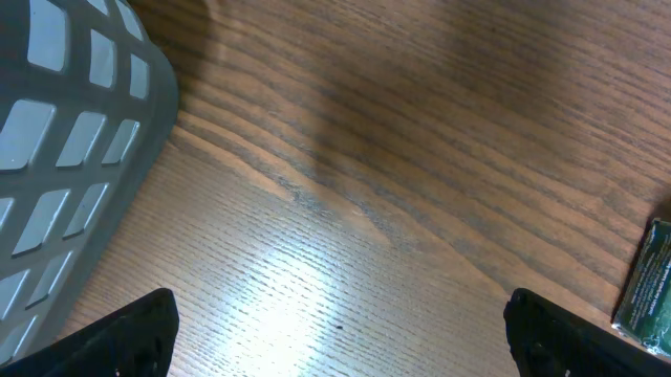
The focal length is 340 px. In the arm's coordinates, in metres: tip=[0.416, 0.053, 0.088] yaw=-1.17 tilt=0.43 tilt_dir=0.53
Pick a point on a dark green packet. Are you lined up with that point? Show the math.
Dark green packet: at (642, 320)
Spot straight below the gripper: (347, 243)
Gap right in the image ≈ 0.151 m
Gap up in the image ≈ -0.035 m
Image right, in the arm's axes = (cos(yaw), sin(yaw)) = (cos(-1.17), sin(-1.17)) = (0.390, -0.921)
Image up, in the arm's axes = (-sin(yaw), cos(yaw)) = (0.921, 0.390)
Move = gap right × image right + gap up × image up = 0.151 × (0.390, -0.921) + (-0.035) × (0.921, 0.390) = (0.027, -0.153) m
Goal = tip + move = (0.416, 0.053) + (0.027, -0.153) = (0.443, -0.100) m
Distance to move = √(0.027² + (-0.153)²) = 0.155 m
Lined up (within 0.02 m)? 0.155 ≥ 0.02, so no
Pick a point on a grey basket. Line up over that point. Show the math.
Grey basket: at (89, 84)
Spot straight below the gripper: (347, 243)
Gap right in the image ≈ -0.089 m
Gap up in the image ≈ 0.070 m
Image right, in the arm's axes = (cos(yaw), sin(yaw)) = (cos(-1.17), sin(-1.17)) = (0.390, -0.921)
Image up, in the arm's axes = (-sin(yaw), cos(yaw)) = (0.921, 0.390)
Move = gap right × image right + gap up × image up = -0.089 × (0.390, -0.921) + 0.070 × (0.921, 0.390) = (0.030, 0.109) m
Goal = tip + move = (0.416, 0.053) + (0.030, 0.109) = (0.446, 0.162) m
Distance to move = √(0.030² + 0.109²) = 0.113 m
Lined up before moving (within 0.02 m)? 0.113 ≥ 0.02, so no
